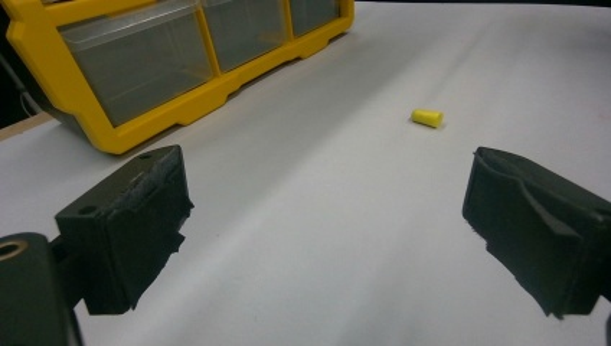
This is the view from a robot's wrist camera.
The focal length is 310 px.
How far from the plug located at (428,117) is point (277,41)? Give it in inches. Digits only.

8

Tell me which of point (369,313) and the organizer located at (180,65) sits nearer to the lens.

point (369,313)

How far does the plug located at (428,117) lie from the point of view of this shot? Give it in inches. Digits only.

10

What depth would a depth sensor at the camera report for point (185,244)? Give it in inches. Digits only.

8

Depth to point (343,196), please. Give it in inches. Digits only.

8

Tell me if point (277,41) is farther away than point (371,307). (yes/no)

yes

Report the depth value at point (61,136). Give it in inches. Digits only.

13

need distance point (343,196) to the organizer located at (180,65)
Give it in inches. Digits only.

8

